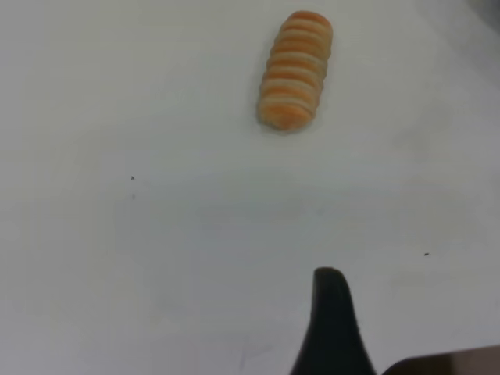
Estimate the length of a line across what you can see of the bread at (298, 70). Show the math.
True size: about 6.2 cm
Opposite edges: (267, 63), (323, 77)
Size in pixels = sqrt((323 - 267)^2 + (77 - 63)^2) = 58 px
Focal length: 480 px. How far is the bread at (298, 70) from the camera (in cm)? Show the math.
Distance from the camera = focal length * true size / size in pixels = 480 * 6.2 / 58 = 51.3 cm
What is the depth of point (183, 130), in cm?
51.7
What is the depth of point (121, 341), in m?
0.43
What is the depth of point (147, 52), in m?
0.56
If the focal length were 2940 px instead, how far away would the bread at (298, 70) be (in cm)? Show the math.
Distance from the camera = focal length * true size / size in pixels = 2940 * 6.2 / 58 = 314.3 cm
